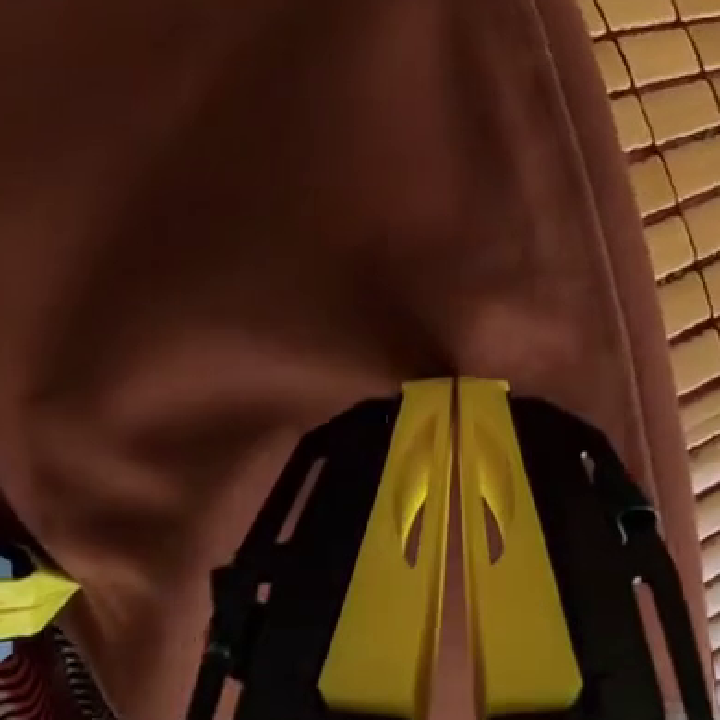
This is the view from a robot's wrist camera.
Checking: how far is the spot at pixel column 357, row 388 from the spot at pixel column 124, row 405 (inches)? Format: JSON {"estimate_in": 2.6}
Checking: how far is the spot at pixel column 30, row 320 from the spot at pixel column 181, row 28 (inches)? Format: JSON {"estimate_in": 3.5}
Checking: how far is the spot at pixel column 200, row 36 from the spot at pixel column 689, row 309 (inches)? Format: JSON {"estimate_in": 6.1}
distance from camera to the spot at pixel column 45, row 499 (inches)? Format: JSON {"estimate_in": 5.6}
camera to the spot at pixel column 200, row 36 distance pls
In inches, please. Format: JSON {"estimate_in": 4.9}
